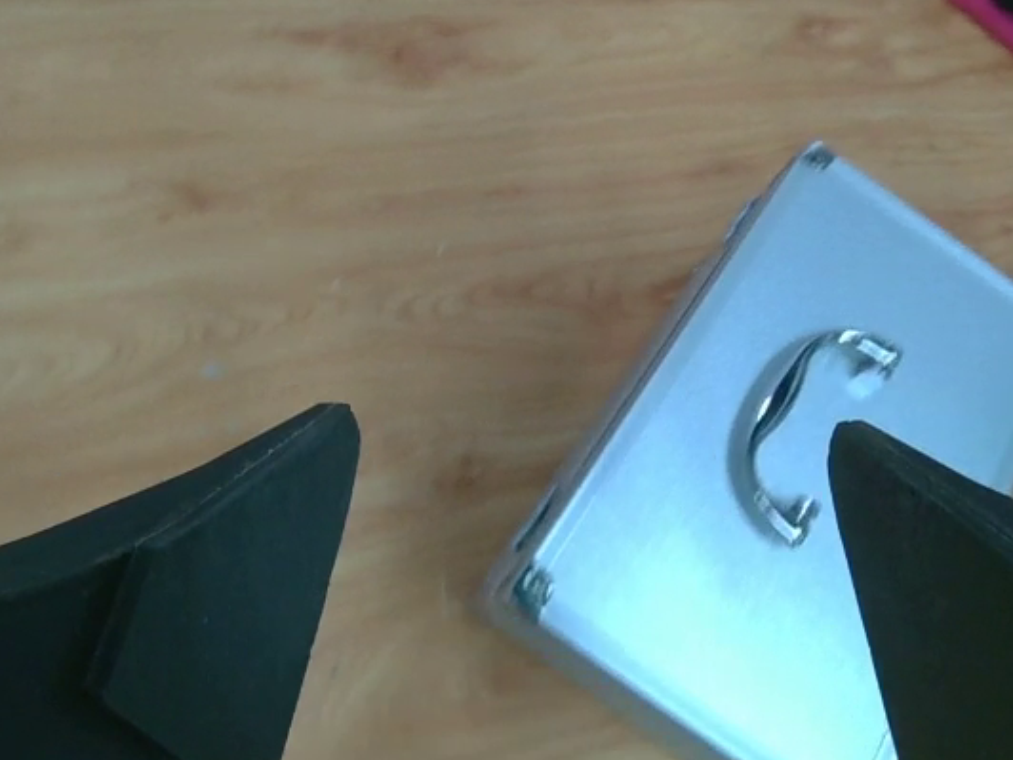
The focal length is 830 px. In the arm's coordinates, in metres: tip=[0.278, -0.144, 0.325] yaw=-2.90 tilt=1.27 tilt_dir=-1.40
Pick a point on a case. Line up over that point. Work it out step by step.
Case: at (705, 591)
Going straight down, the gripper lands at: (460, 583)
Offset right in the picture ≈ 0.079 m
Offset up in the picture ≈ -0.012 m
Picture right, in the arm's axes = (cos(yaw), sin(yaw)) = (cos(-2.90), sin(-2.90)) = (-0.971, -0.239)
Picture up, in the arm's axes = (-sin(yaw), cos(yaw)) = (0.239, -0.971)
Move = offset right × picture right + offset up × picture up = 0.079 × (-0.971, -0.239) + (-0.012) × (0.239, -0.971) = (-0.080, -0.007) m
Goal = tip + move = (0.278, -0.144) + (-0.080, -0.007) = (0.198, -0.151) m
Distance to move = √((-0.080)² + (-0.007)²) = 0.080 m
Lined up before the move (within 0.02 m)? 0.080 ≥ 0.02, so no
